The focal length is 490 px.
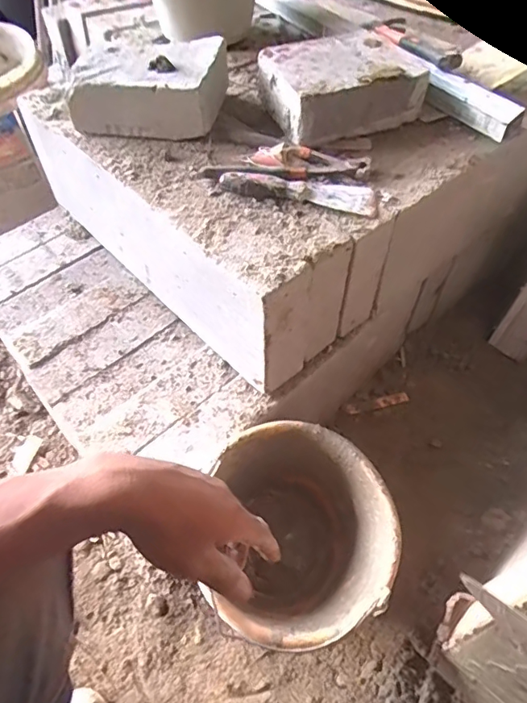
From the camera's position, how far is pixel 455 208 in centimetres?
72.4

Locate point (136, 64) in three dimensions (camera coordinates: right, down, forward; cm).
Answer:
(-17.4, -39.2, 67.1)

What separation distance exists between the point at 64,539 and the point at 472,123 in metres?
0.717

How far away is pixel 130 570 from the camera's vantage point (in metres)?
0.722

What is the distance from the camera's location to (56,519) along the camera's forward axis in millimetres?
302

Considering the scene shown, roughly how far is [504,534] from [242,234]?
57.3 cm

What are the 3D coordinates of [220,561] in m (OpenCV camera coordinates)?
(-0.031, 0.153, 0.357)

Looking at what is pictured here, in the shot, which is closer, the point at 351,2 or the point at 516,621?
the point at 516,621

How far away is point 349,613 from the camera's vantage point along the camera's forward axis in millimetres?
563

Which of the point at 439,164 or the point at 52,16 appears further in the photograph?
the point at 52,16

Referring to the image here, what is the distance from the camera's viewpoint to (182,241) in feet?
1.951

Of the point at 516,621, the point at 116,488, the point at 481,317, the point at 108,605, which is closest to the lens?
the point at 116,488

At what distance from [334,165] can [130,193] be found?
27.2 centimetres

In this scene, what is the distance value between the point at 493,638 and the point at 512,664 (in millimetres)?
28

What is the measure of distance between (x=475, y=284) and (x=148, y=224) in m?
0.718

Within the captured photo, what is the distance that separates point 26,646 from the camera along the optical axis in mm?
322

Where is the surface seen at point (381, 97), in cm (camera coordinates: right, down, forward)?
(16.2, -34.9, 67.5)

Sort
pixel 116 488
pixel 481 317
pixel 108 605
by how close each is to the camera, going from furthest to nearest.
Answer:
pixel 481 317 > pixel 108 605 > pixel 116 488

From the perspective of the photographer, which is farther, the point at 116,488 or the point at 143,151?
the point at 143,151

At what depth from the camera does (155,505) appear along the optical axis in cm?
32.6

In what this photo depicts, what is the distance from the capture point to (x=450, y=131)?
0.715 meters

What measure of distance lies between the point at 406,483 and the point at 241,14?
84.5cm

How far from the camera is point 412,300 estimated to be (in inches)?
33.44
